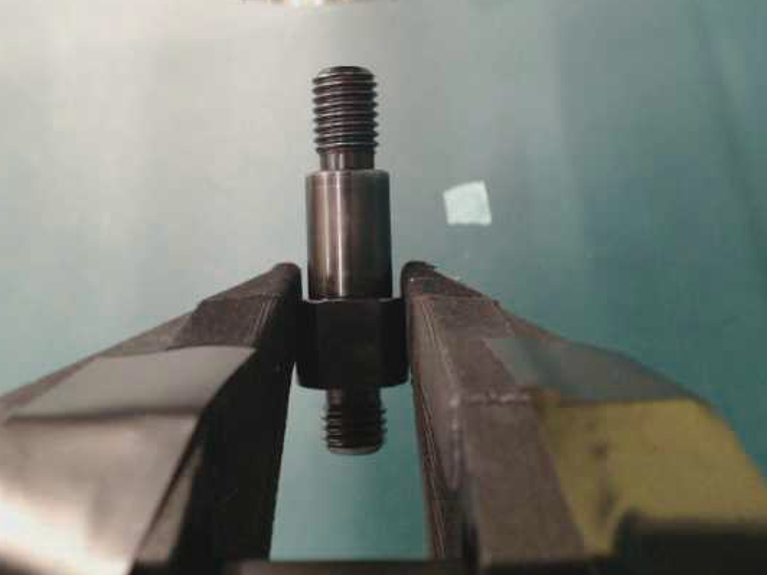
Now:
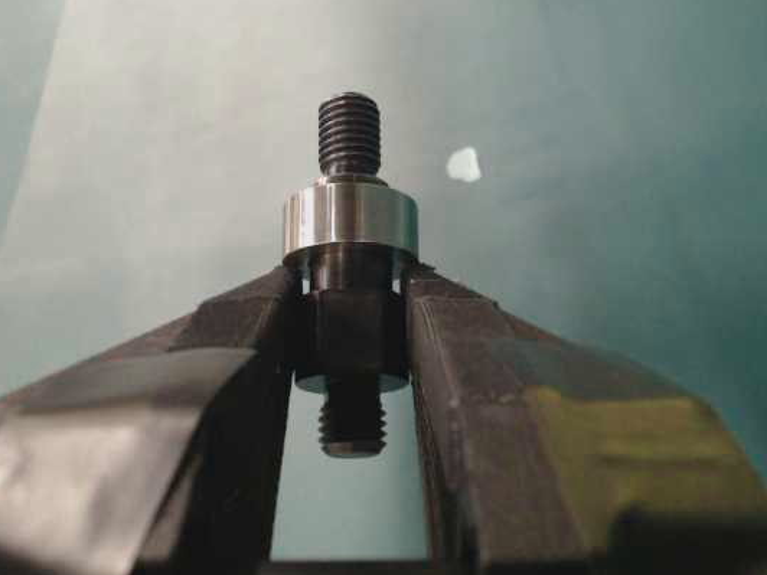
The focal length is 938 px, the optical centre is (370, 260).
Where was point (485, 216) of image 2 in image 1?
[456, 22]
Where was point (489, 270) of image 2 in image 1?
[458, 84]
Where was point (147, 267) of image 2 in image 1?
[76, 59]
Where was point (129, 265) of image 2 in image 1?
[55, 56]
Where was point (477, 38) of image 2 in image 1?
out of view
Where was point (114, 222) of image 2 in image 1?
[37, 5]
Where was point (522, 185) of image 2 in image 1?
out of view
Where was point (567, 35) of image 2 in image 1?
out of view
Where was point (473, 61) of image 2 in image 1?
out of view
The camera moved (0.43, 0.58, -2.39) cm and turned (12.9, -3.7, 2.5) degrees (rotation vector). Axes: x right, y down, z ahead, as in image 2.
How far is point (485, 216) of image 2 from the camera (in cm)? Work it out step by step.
Match in image 1: (456, 22)
Lens distortion: small
Corrected for the turn = (456, 22) rotated by (-12.9, 3.7, -2.5) degrees = (508, 232)
Shift in x = 508 - 485 = 23 px
Pixels from centre = 508 - 370 = 138 px
Depth = (focal length * move right - pixels from centre * move ahead) / shift = (938 * 0.43 - 138 * (-2.39)) / 23 = (403.34 - (-329.82)) / 23 = 733.16 / 23 = 31.9 cm
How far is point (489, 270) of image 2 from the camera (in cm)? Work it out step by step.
Match in image 1: (458, 84)
Lens distortion: small
Corrected for the turn = (458, 84) rotated by (-12.9, 3.7, -2.5) degrees = (515, 292)
Shift in x = 515 - 489 = 26 px
Pixels from centre = 515 - 370 = 145 px
Depth = (focal length * move right - pixels from centre * move ahead) / shift = (938 * 0.43 - 145 * (-2.39)) / 26 = (403.34 - (-346.55)) / 26 = 749.89 / 26 = 28.8 cm
